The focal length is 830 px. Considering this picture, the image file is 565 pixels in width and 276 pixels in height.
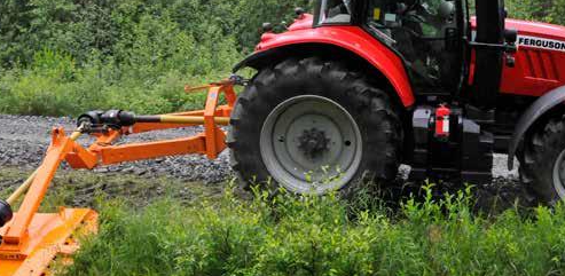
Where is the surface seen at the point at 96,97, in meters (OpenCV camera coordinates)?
(-2.64, -0.57, 11.66)

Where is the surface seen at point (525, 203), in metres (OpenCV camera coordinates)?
(1.88, 0.51, 6.46)

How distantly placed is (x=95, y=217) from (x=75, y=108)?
6160 millimetres

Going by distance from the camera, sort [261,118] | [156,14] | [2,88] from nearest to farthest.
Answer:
[261,118], [2,88], [156,14]

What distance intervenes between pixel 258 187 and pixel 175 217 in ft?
2.30

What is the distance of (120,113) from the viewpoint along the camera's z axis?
6309 millimetres

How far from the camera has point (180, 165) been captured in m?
8.16

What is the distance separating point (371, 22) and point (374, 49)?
25cm

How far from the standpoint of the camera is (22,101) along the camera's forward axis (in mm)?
11865

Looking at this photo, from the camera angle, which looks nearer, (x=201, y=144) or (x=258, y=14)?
(x=201, y=144)

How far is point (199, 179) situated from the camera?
774cm

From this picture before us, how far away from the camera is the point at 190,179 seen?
25.4 ft

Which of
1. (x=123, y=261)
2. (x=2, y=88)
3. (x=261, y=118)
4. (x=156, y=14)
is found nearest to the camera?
(x=123, y=261)

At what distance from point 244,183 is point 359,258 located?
75.7 inches

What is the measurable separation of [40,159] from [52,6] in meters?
8.62

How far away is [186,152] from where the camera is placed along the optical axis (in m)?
6.51

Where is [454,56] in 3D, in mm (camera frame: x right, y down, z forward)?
(1275, -603, 6218)

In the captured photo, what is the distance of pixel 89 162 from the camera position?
5.99 metres

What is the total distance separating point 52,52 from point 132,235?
10.2 m

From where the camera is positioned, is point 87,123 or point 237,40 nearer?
point 87,123

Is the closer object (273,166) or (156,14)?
(273,166)

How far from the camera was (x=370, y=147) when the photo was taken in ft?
19.6

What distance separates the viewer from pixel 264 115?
6174 millimetres
